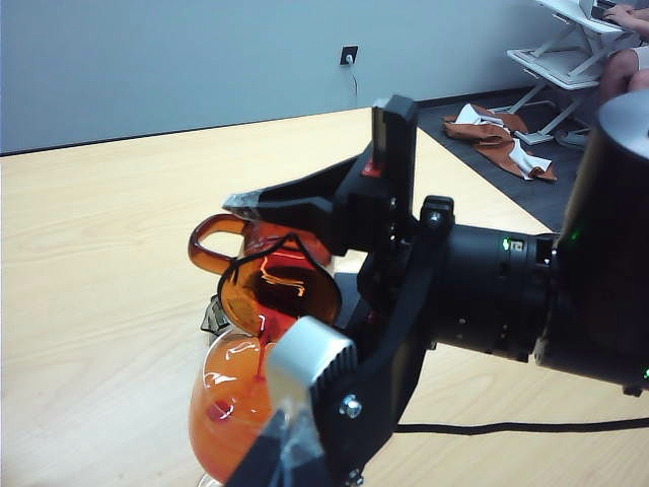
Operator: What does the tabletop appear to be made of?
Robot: Light-coloured wood or wood laminate
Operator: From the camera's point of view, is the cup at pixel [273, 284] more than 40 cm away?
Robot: No.
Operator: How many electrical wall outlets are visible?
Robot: One outlet
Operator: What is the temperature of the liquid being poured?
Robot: The temperature of the liquid cannot be determined from the photo.
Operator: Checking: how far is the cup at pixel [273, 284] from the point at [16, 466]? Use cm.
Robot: About 31.6 cm.
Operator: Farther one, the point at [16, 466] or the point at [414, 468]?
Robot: The point at [414, 468].
